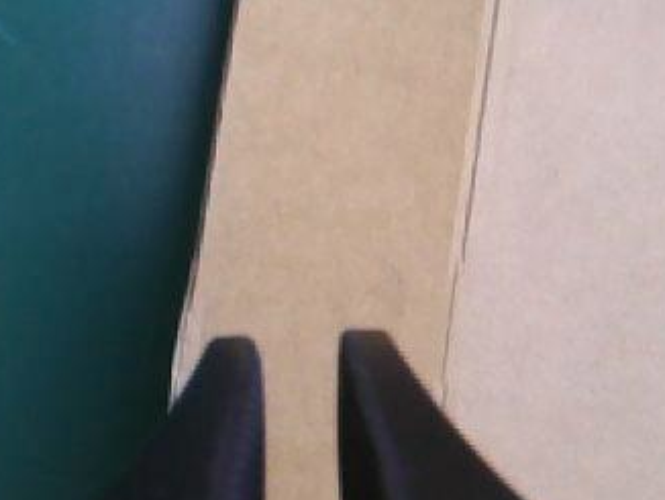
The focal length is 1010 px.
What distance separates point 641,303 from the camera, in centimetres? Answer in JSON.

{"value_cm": 29.0}

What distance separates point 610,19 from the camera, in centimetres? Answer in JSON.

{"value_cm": 28.4}

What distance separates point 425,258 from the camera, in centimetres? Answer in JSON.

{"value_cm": 26.8}

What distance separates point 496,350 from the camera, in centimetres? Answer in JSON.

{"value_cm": 28.4}

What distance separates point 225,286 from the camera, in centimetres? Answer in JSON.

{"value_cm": 21.6}

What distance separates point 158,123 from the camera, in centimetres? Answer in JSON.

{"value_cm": 26.3}

